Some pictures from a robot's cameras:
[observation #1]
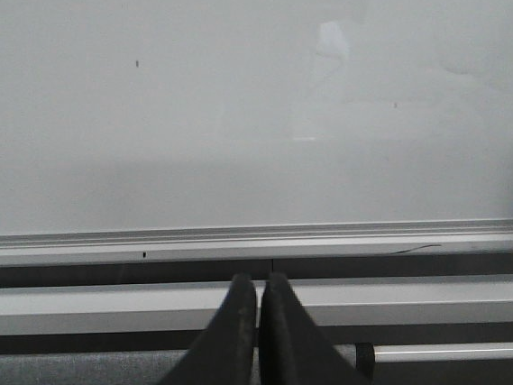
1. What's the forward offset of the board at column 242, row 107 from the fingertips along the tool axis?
Approximately 0.095 m
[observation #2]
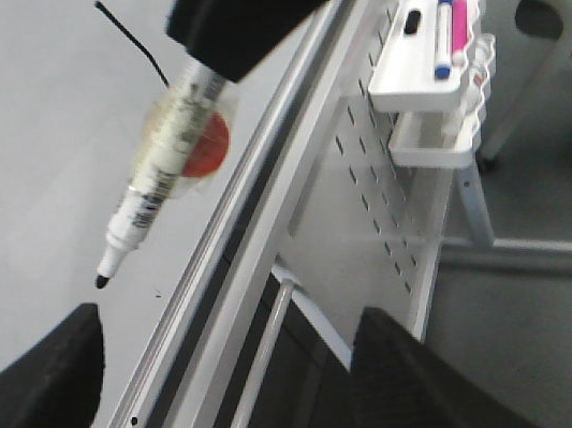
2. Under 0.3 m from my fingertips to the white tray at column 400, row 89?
No
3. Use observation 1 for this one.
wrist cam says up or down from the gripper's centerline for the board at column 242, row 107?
Up
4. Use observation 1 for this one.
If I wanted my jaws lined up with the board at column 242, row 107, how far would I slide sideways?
Left by 0.006 m
